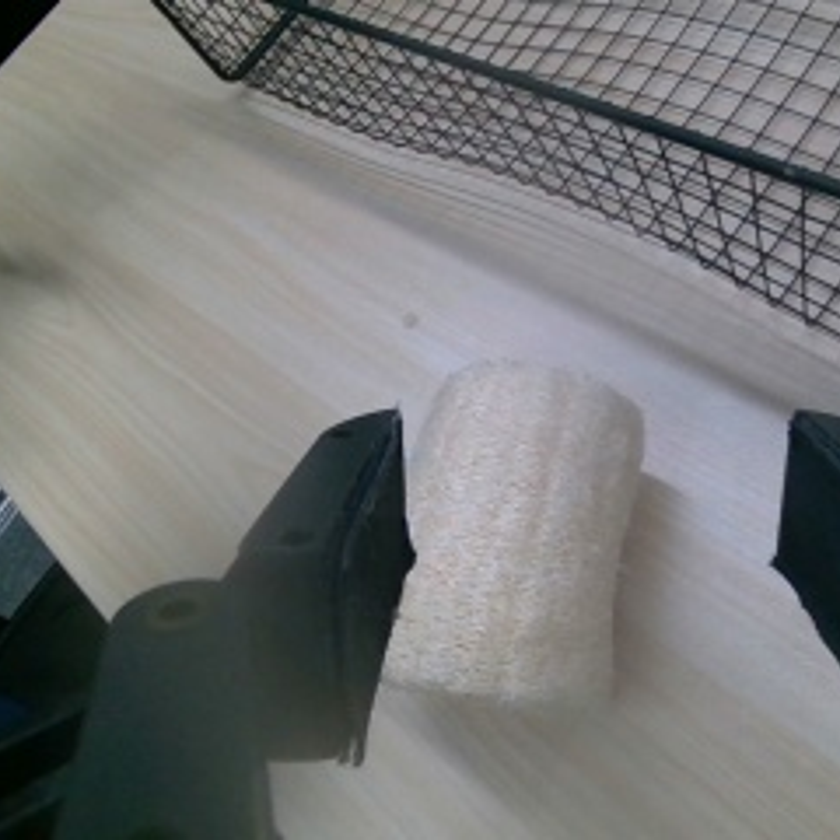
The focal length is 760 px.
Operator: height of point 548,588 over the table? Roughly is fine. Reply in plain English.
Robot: Relative to the table, the height of point 548,588 is 54 mm.
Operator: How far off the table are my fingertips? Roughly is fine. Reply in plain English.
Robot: The tool tip's height over the table is 108 mm.
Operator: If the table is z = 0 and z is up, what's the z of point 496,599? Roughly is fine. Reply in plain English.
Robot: Measured up from the table, point 496,599 is at 60 mm.
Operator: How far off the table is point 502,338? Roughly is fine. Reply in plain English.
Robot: Point 502,338 is 0 mm above the table.
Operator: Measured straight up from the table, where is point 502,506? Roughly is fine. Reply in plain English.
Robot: Point 502,506 is 59 mm above the table.
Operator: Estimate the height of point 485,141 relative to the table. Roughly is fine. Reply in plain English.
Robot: Point 485,141 is 0 mm above the table.
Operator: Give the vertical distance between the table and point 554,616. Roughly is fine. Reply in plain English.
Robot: Point 554,616 is 53 mm above the table.
